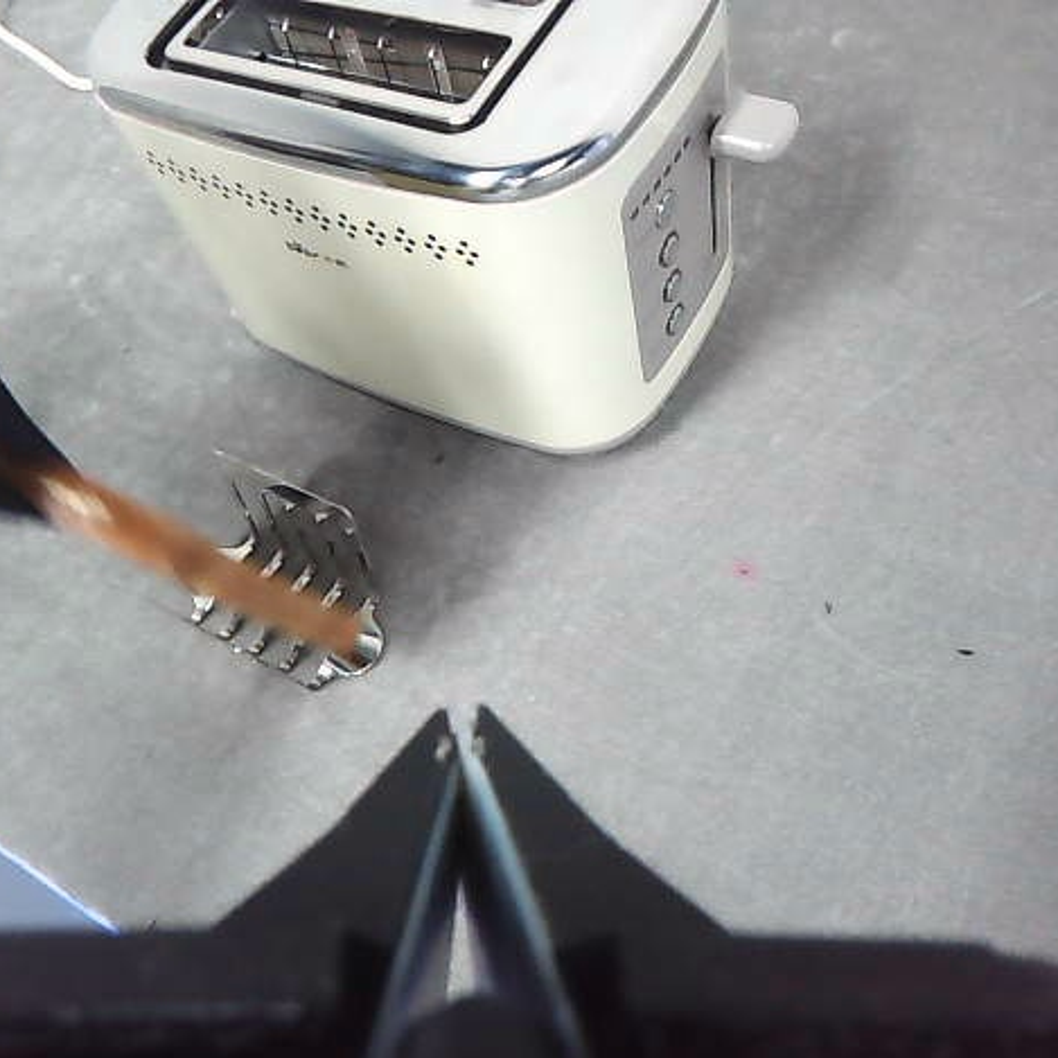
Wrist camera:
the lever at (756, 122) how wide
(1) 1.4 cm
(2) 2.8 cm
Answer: (2) 2.8 cm
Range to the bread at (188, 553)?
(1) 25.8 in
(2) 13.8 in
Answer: (2) 13.8 in
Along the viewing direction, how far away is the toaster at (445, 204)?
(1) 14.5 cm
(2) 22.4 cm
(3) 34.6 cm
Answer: (3) 34.6 cm
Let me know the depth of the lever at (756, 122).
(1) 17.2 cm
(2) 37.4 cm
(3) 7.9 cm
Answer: (2) 37.4 cm
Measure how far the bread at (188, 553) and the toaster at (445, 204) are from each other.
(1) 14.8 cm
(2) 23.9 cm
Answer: (1) 14.8 cm
